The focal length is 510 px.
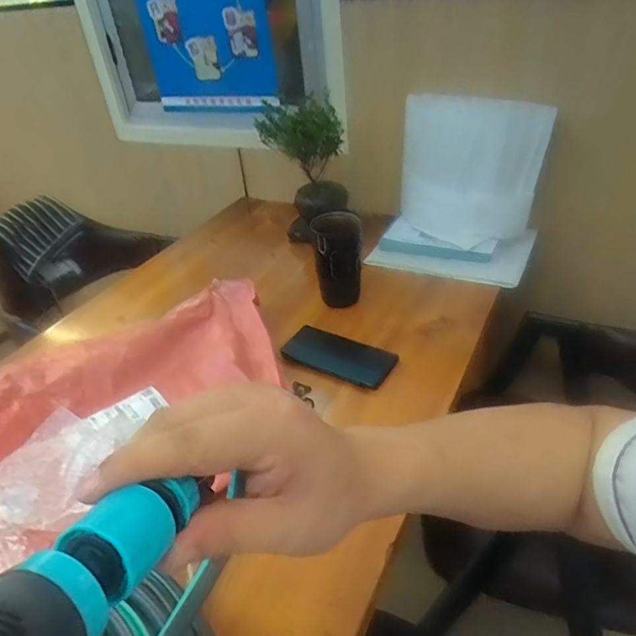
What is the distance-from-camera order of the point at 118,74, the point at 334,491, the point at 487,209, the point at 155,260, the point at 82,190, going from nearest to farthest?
the point at 334,491, the point at 487,209, the point at 118,74, the point at 155,260, the point at 82,190

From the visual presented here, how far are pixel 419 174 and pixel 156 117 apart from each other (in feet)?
2.511

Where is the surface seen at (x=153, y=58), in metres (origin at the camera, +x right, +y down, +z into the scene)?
(-0.402, -0.634, 1.249)

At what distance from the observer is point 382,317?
863 millimetres

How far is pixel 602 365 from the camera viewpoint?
39.76 inches

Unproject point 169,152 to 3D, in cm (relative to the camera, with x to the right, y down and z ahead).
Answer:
(-40.6, -45.5, 140.2)

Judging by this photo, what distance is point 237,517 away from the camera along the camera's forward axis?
0.230 meters

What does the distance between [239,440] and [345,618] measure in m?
0.337

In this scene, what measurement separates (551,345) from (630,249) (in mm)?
404

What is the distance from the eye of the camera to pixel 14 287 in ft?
4.274

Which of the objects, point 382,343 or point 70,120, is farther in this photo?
point 70,120

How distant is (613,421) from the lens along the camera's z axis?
0.382 meters

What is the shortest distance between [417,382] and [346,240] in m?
0.291

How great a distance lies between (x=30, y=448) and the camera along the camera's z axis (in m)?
0.590

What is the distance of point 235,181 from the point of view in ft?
4.307

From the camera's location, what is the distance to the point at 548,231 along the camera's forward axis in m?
1.227

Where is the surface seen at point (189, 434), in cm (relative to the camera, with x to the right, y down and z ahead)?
(-5.6, 5.1, 22.4)

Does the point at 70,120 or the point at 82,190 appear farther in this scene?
the point at 82,190

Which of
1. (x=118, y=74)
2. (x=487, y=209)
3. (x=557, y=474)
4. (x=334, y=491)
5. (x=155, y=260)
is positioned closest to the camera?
(x=334, y=491)

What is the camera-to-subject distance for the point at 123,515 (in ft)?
0.630

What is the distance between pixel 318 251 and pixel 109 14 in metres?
0.897

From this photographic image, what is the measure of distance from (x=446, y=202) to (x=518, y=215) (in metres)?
0.163

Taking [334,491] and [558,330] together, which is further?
[558,330]
